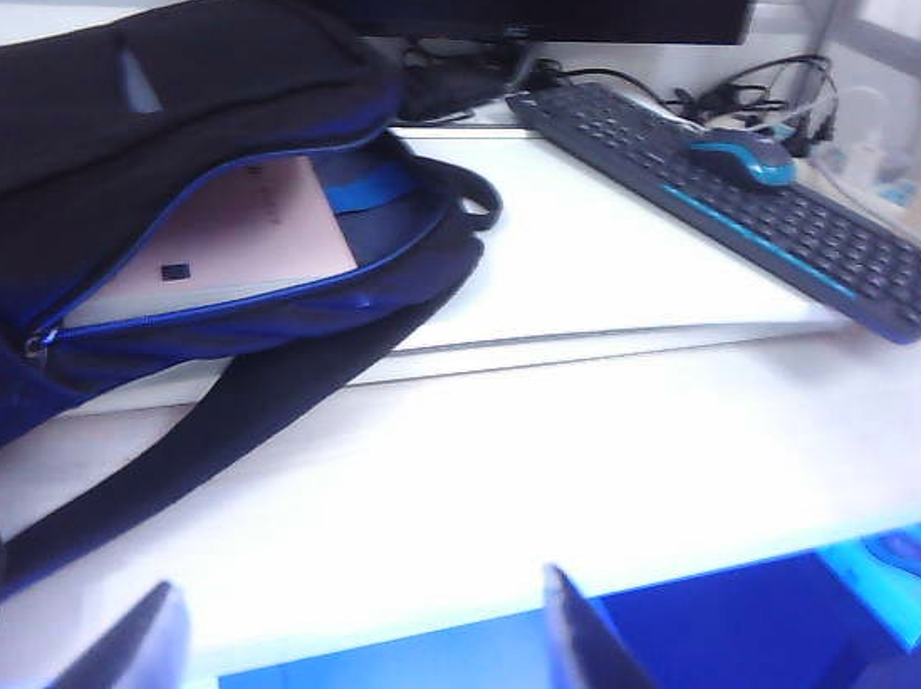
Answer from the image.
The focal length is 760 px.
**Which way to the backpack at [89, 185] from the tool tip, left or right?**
left

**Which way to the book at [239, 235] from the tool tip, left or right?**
left

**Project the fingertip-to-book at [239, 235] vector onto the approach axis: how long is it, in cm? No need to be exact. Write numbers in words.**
thirty-six centimetres

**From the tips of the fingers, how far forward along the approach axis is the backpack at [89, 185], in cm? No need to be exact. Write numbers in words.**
twenty-eight centimetres

